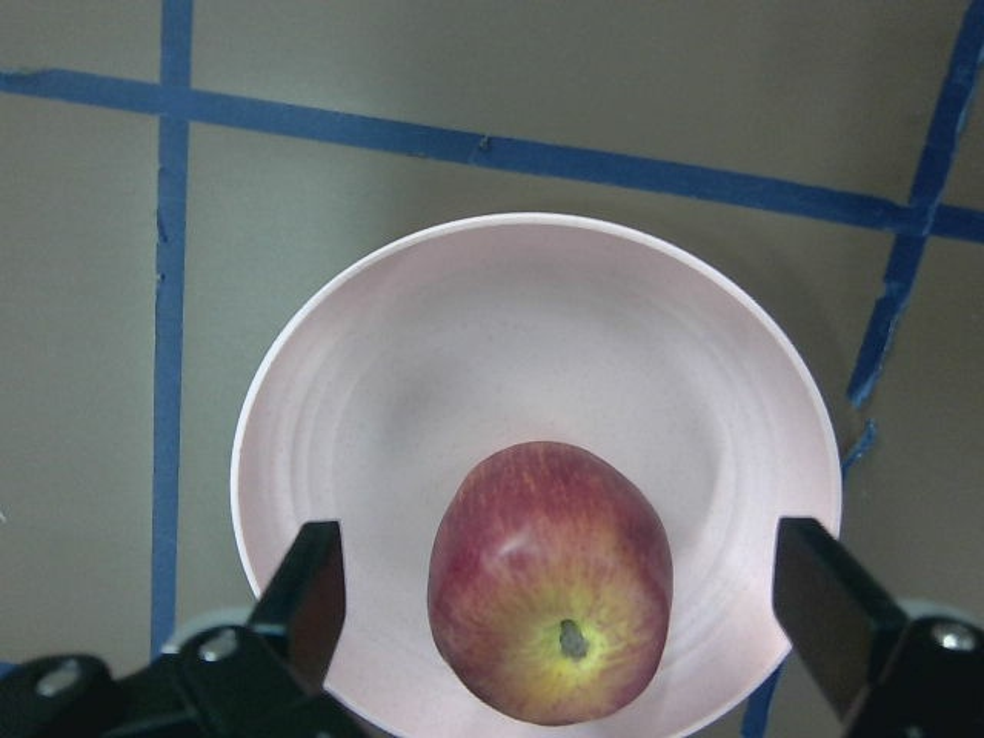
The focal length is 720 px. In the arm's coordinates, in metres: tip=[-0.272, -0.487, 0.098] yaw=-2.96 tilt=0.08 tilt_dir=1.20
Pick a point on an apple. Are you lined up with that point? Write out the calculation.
Apple: at (551, 572)
Going straight down, the gripper lands at: (554, 410)
Error right in the image ~ -0.001 m
Error up in the image ~ -0.023 m
Image right, in the arm's axes = (cos(yaw), sin(yaw)) = (cos(-2.96), sin(-2.96)) = (-0.984, -0.181)
Image up, in the arm's axes = (-sin(yaw), cos(yaw)) = (0.181, -0.984)
Move = error right * image right + error up * image up = -0.001 * (-0.984, -0.181) + (-0.023) * (0.181, -0.984) = (-0.003, 0.023) m
Goal = tip + move = (-0.272, -0.487) + (-0.003, 0.023) = (-0.275, -0.464) m
Distance to move = sqrt((-0.003)**2 + 0.023**2) = 0.023 m
Lined up (within 0.02 m)? 0.023 >= 0.02, so no
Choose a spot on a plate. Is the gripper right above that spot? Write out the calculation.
Plate: at (486, 334)
Going straight down, the gripper lands at: (554, 410)
Error right in the image ~ -0.023 m
Error up in the image ~ 0.027 m
Image right, in the arm's axes = (cos(yaw), sin(yaw)) = (cos(-2.96), sin(-2.96)) = (-0.984, -0.181)
Image up, in the arm's axes = (-sin(yaw), cos(yaw)) = (0.181, -0.984)
Move = error right * image right + error up * image up = -0.023 * (-0.984, -0.181) + 0.027 * (0.181, -0.984) = (0.028, -0.022) m
Goal = tip + move = (-0.272, -0.487) + (0.028, -0.022) = (-0.244, -0.509) m
Distance to move = sqrt(0.028**2 + (-0.022)**2) = 0.036 m
Lined up (within 0.02 m)? 0.036 >= 0.02, so no
